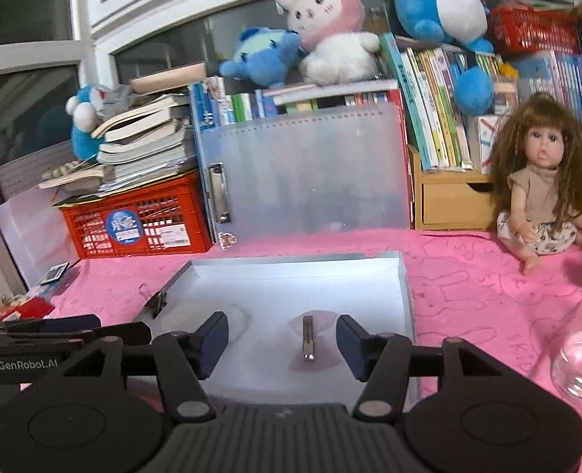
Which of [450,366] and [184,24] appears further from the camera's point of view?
[184,24]

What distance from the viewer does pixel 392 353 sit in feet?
0.27

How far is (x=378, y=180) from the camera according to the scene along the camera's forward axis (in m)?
0.47

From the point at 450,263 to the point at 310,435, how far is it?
1.321 feet

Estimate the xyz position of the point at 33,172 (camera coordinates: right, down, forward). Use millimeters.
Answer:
(-594, -153, 527)

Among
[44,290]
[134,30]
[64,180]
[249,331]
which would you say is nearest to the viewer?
[249,331]

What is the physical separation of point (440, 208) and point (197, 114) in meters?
0.44

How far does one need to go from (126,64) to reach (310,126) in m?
0.64

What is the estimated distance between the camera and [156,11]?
597mm

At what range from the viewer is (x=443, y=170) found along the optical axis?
0.49m

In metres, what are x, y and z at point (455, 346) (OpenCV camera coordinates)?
(0.049, 0.032, 0.079)

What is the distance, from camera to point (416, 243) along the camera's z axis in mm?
448

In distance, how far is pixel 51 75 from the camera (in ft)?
1.82

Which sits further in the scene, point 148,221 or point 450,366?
point 148,221

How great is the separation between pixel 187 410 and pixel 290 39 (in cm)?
54.5

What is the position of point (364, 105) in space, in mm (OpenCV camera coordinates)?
(113, -202, 441)

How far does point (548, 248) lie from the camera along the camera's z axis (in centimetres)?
34.5

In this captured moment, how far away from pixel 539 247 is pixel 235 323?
1.416 feet

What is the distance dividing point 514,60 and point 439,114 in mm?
219

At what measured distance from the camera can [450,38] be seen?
0.42 meters

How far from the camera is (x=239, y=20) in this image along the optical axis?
63.2 cm

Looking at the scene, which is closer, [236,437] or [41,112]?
[236,437]

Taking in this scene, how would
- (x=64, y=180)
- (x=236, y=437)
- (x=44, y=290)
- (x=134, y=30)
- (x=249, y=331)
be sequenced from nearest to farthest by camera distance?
1. (x=236, y=437)
2. (x=249, y=331)
3. (x=44, y=290)
4. (x=64, y=180)
5. (x=134, y=30)
